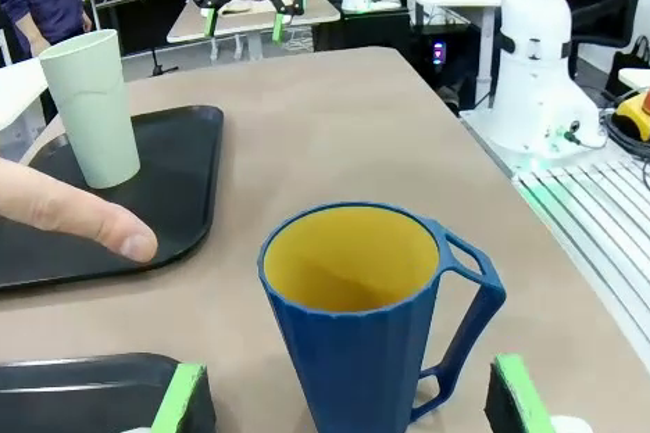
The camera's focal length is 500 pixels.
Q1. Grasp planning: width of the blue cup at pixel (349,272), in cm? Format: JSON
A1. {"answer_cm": 9.8}

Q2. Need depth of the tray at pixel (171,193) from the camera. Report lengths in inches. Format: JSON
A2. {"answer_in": 18.8}

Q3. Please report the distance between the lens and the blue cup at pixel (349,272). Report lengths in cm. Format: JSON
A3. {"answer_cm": 25.8}

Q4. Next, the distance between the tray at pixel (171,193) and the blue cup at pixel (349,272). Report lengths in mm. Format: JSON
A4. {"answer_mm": 289}

